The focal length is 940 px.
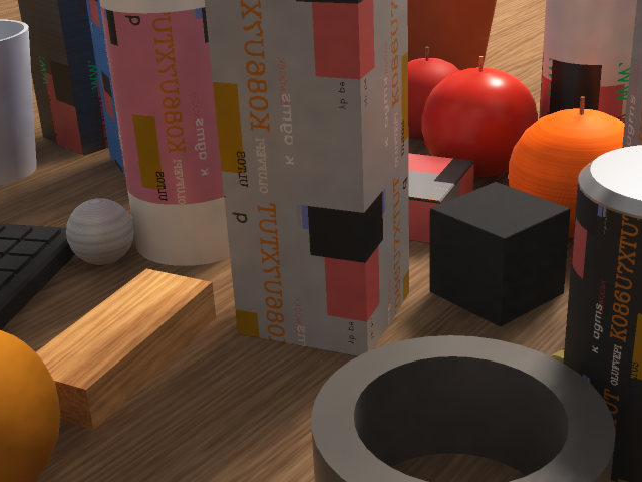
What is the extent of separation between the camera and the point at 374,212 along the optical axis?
1.445 feet

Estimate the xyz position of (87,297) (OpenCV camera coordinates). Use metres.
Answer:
(-0.132, 0.032, 0.529)

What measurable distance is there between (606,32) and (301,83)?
268 millimetres

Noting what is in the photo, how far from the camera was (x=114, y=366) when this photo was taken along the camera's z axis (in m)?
0.43

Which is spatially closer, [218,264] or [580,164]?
[580,164]

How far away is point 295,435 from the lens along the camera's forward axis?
410 mm

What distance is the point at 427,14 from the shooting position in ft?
2.78

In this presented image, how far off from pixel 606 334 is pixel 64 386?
231mm

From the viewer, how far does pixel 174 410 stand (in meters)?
0.43

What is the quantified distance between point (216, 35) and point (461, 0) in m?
0.47

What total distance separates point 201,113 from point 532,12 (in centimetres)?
67.1

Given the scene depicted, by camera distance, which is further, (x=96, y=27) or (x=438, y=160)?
(x=96, y=27)

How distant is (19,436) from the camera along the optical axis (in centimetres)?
34.8

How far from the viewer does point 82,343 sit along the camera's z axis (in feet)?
1.46

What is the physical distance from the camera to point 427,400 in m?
0.38

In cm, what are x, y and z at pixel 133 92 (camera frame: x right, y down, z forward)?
(-10.3, -8.2, 51.7)

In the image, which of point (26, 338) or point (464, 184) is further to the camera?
point (464, 184)
